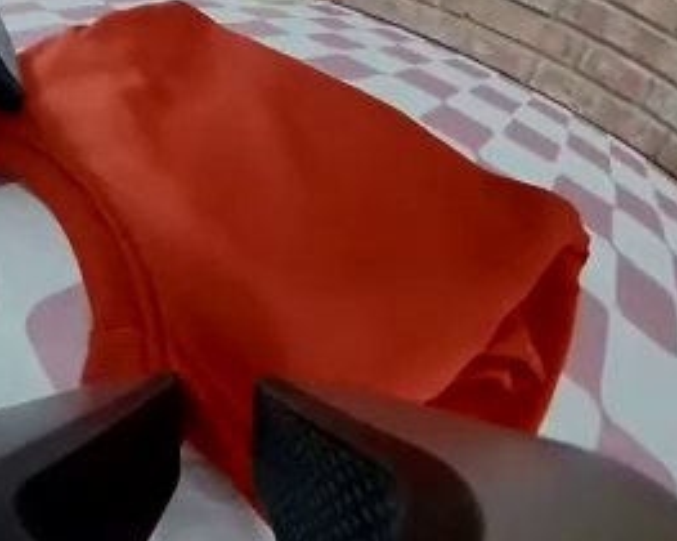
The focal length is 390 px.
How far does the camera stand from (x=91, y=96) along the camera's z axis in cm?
17.4

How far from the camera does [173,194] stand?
14.3 centimetres

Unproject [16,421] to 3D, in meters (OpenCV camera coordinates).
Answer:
(-0.063, 0.035, 0.062)

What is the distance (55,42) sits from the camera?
0.189m

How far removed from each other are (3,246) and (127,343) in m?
0.079

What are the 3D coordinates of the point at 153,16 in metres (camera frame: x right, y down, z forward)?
(-0.135, -0.195, 0.233)

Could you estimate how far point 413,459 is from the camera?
0.069 meters

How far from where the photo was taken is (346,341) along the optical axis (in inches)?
5.34

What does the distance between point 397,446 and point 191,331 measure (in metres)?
0.080

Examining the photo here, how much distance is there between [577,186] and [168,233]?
39.0cm

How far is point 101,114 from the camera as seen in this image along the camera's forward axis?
165mm

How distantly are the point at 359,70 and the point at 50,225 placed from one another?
1.239 ft

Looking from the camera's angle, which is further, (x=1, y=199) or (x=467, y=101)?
(x=467, y=101)

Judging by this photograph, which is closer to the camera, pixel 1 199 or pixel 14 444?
pixel 14 444

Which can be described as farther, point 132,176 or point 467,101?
point 467,101

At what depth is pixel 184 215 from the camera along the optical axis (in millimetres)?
140

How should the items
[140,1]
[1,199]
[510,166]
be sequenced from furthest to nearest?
[140,1] > [510,166] > [1,199]

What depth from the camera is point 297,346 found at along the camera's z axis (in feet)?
0.426

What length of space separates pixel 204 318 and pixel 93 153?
0.099 m

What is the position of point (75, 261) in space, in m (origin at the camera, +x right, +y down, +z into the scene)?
(-0.107, 0.000, 0.137)

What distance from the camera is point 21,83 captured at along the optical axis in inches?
6.44

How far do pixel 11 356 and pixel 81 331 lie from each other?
0.089 ft

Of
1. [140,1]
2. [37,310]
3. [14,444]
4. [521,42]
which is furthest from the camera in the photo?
[521,42]
